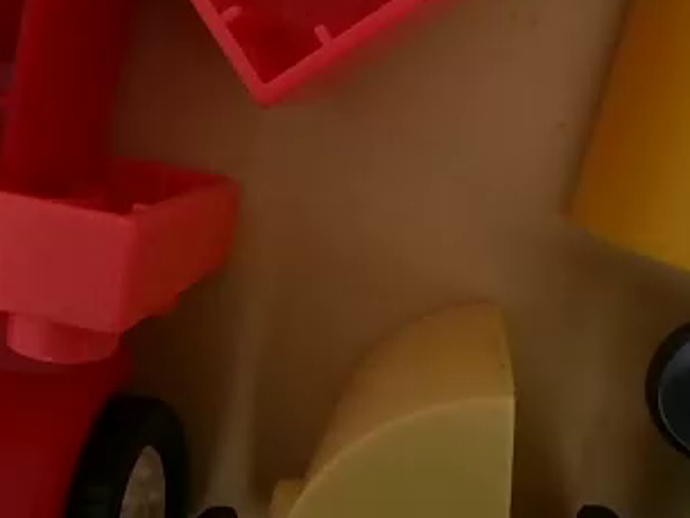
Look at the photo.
Q: Depth estimate for pixel 632,139, please. (Unit: inches) Number only.
A: 3.4
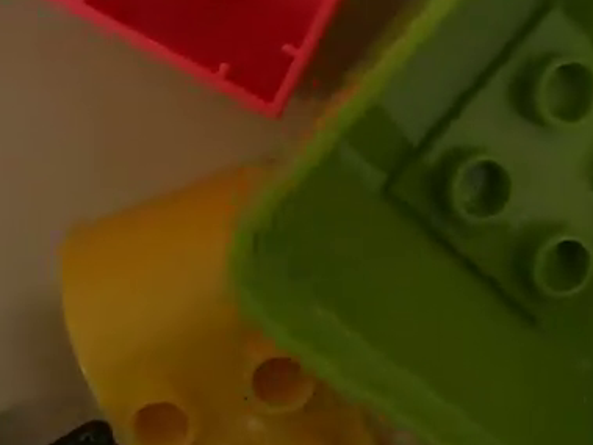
Q: Depth estimate for pixel 19,82, please. (Unit: inches) Number only.
A: 3.8
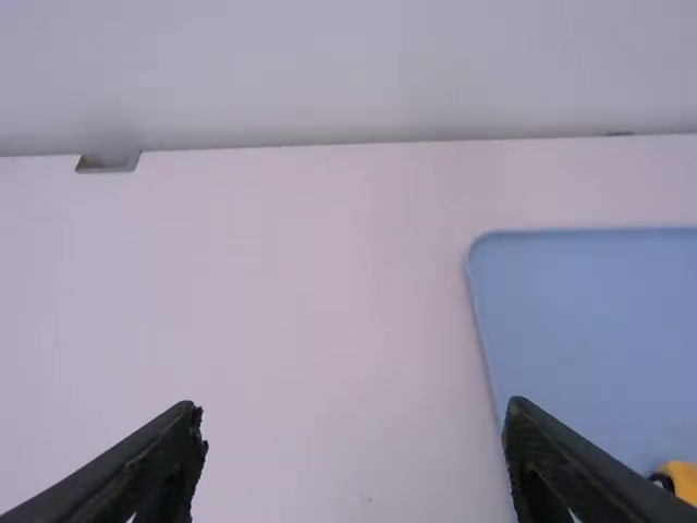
Q: Depth estimate for pixel 203,62, please. (Unit: inches) Number only.
A: 16.5
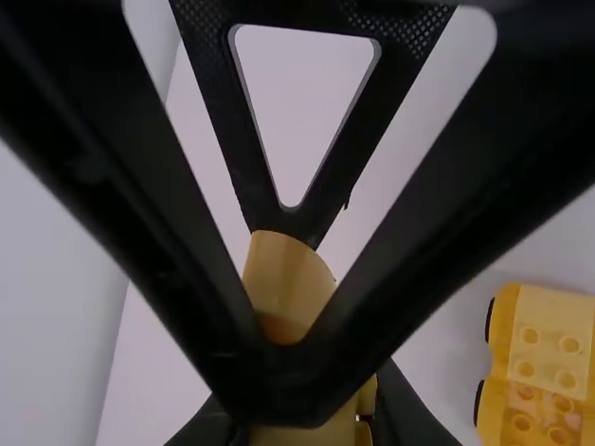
Q: Depth estimate for pixel 20,368, please. (Unit: inches) Number only.
A: 16.1
